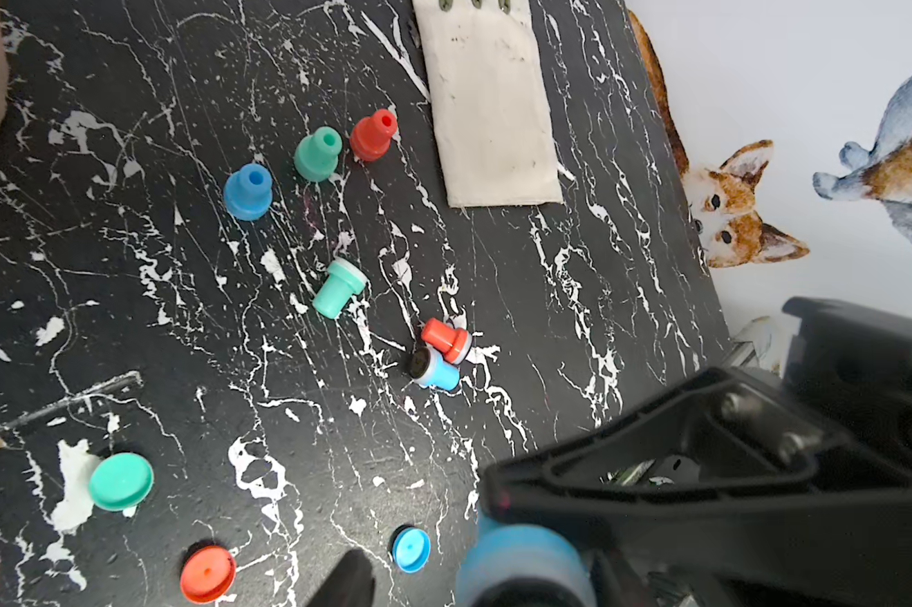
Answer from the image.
Question: Still short of the teal cap near (124, 474) after the jaws advance 50 millimetres straight ahead? True or false?
Answer: True

Question: How far should I advance the hand so its fingertips are level with the red cap near (373, 135) in millimeters?
Answer: 269

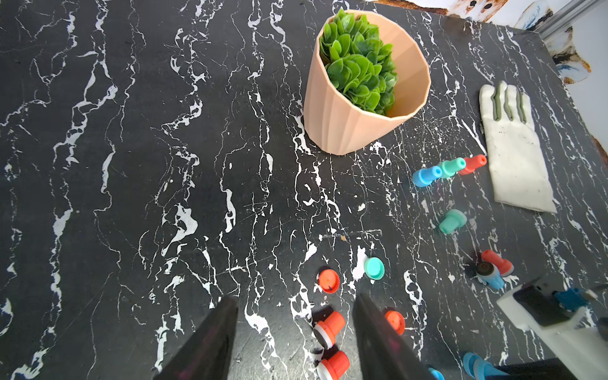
Question: Still short of the teal cap near (374, 265) after the jaws advance 82 millimetres straight ahead? True or false?
Answer: True

Question: How far should I advance the hand so its fingertips are level with the red cap near (395, 317) in millimeters?
Answer: 112

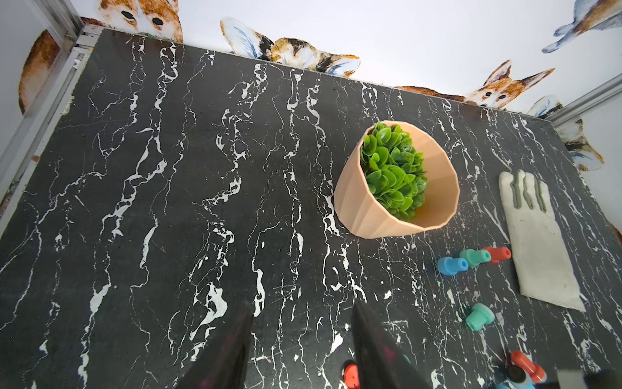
Question: Still short of the potted plant near (398, 189) after the jaws advance 400 millimetres straight ahead? True or false?
Answer: False

Question: How far should I advance the hand so its fingertips are level with the green plant near (392, 164) in millimeters?
Answer: 167

